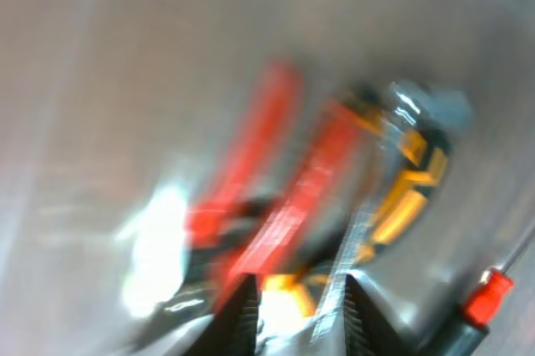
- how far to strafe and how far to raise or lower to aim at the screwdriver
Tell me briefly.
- Go 0.068 m right and 0.070 m down.
